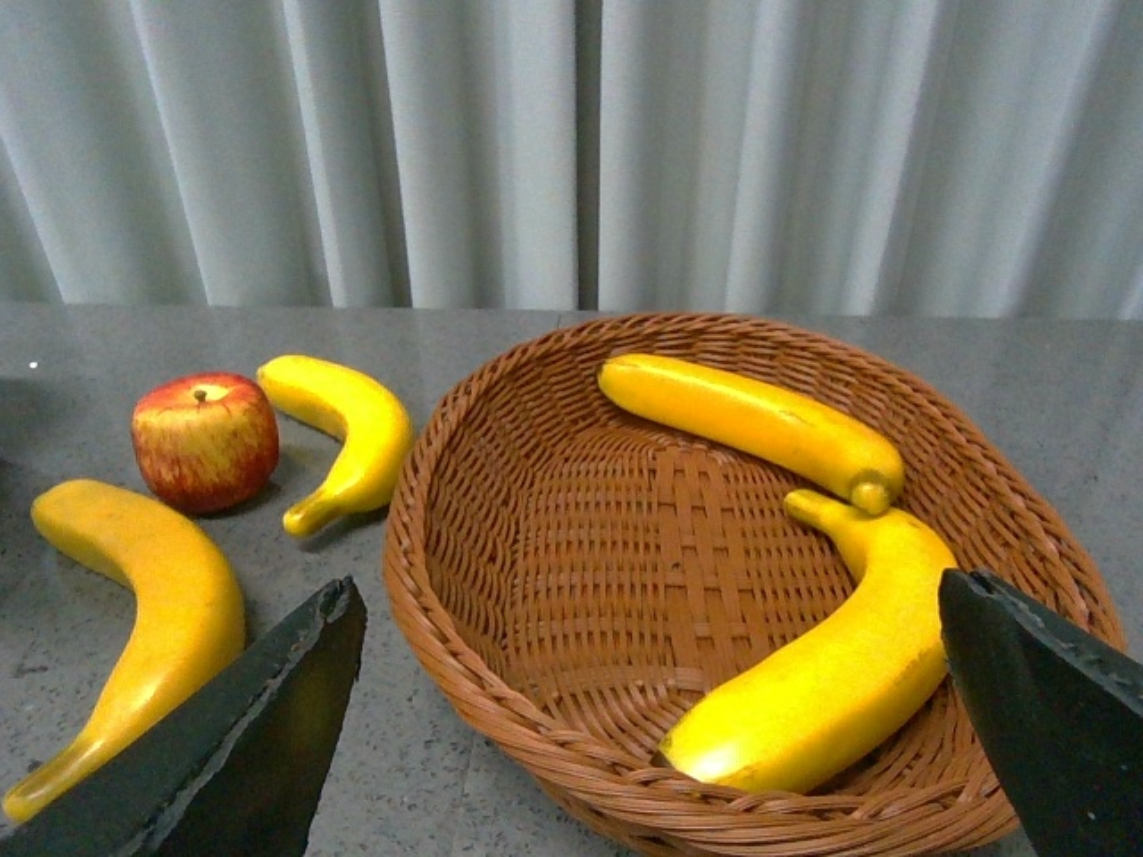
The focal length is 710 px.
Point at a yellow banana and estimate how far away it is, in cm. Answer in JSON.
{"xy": [324, 393], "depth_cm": 42.9}
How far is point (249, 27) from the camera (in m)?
0.556
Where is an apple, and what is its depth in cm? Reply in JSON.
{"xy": [204, 429], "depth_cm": 35.2}
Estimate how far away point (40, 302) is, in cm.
68.1
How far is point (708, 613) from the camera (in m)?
0.300
